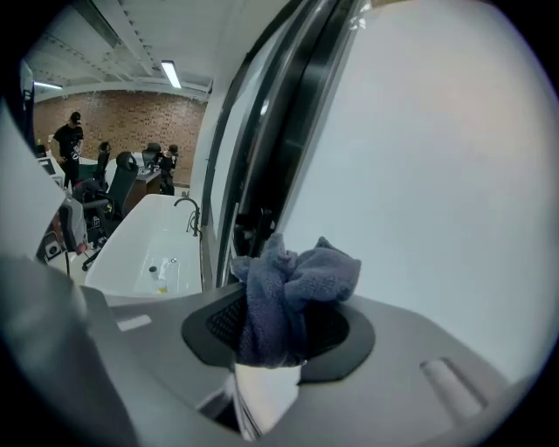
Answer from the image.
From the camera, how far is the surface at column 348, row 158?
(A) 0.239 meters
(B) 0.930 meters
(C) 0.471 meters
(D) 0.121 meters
(D) 0.121 meters
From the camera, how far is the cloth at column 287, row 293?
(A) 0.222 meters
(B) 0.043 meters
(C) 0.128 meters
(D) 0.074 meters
(D) 0.074 meters
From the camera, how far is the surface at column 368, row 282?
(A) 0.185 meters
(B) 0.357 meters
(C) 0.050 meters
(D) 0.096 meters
(D) 0.096 meters
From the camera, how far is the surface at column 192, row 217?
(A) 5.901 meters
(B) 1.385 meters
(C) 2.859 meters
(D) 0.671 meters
(B) 1.385 meters
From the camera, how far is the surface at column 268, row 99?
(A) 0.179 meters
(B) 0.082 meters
(A) 0.179 meters
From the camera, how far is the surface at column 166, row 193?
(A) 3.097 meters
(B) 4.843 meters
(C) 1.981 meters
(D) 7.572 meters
(C) 1.981 meters
